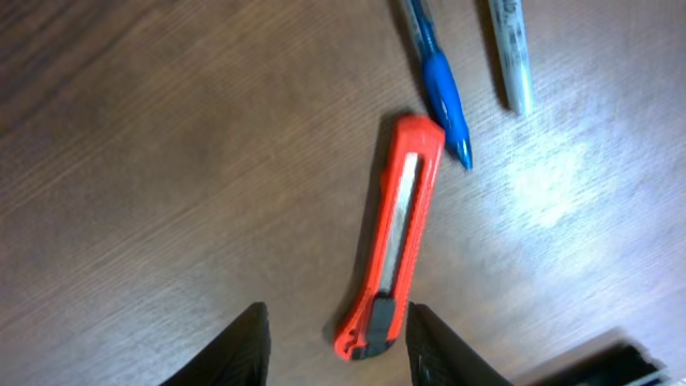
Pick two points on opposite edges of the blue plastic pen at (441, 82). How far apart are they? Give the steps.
Real size ≈ 1.1 cm
Edge pixels: (427, 88), (452, 79)
Size in pixels = √((452 − 427)² + (88 − 79)²) = 27 px
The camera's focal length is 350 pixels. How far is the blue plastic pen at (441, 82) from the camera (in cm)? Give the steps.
Depth = focal length × real size ÷ size in pixels = 350 × 1.1 ÷ 27 = 14.3 cm
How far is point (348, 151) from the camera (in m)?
0.168
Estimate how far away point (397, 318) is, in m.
0.199
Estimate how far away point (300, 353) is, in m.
0.215
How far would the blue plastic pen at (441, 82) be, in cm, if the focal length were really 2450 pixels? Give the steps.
Depth = focal length × real size ÷ size in pixels = 2450 × 1.1 ÷ 27 = 99.8 cm
